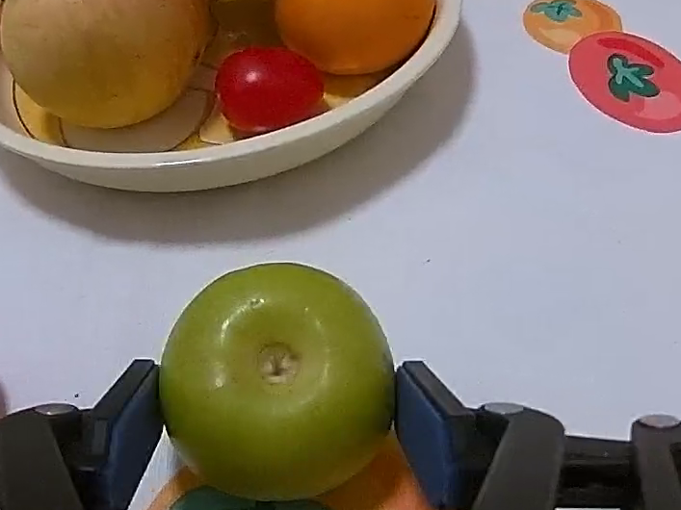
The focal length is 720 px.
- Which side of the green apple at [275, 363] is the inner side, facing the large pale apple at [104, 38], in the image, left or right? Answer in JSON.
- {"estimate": "left"}
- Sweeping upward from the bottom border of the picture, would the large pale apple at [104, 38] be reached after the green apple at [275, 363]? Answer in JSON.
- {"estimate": "yes"}
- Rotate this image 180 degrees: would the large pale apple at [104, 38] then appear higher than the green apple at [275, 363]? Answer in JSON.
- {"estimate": "no"}
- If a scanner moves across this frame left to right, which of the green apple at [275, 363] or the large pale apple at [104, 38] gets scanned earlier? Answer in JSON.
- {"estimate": "the large pale apple"}
